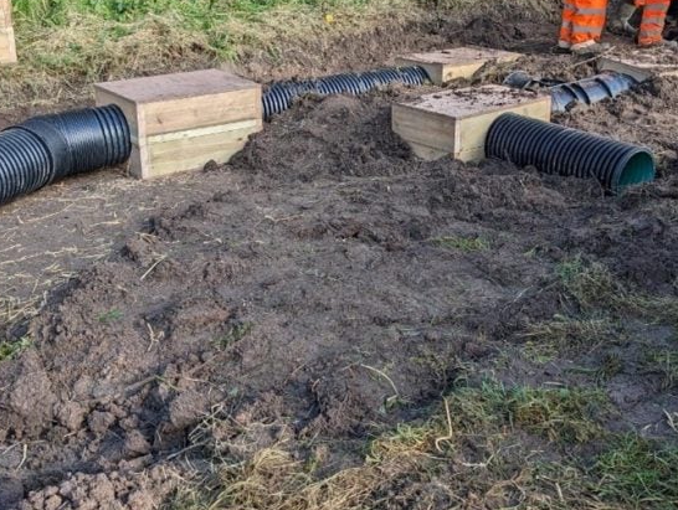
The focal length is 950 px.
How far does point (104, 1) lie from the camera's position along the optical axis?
926 centimetres

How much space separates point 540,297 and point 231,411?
1.56 meters

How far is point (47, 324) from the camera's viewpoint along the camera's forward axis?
4394mm

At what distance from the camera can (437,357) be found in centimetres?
385

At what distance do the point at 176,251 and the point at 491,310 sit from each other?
69.7 inches

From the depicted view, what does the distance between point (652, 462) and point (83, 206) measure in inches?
164

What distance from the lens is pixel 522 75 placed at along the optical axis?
7.62 meters

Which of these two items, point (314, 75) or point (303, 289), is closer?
point (303, 289)

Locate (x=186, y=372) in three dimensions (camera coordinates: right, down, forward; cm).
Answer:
(-62, 49, 394)

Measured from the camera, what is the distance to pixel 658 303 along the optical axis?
4.20 m

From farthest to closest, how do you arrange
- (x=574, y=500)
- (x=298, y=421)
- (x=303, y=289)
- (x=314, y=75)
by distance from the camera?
(x=314, y=75), (x=303, y=289), (x=298, y=421), (x=574, y=500)

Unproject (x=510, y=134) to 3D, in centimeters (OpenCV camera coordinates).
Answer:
(116, -81, 637)

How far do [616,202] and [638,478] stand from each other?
2854 mm

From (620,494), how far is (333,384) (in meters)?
1.17

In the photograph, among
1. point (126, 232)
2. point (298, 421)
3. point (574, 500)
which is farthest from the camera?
point (126, 232)

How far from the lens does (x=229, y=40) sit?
29.5 feet

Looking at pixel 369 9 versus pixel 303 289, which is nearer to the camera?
pixel 303 289

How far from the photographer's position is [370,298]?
174 inches

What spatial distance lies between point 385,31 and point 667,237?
5747mm

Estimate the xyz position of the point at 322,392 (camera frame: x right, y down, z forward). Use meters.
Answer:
(-0.06, 0.53, 3.64)

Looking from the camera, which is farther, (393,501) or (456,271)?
(456,271)

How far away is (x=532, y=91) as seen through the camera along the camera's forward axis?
7.12m

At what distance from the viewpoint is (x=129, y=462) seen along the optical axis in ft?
11.4
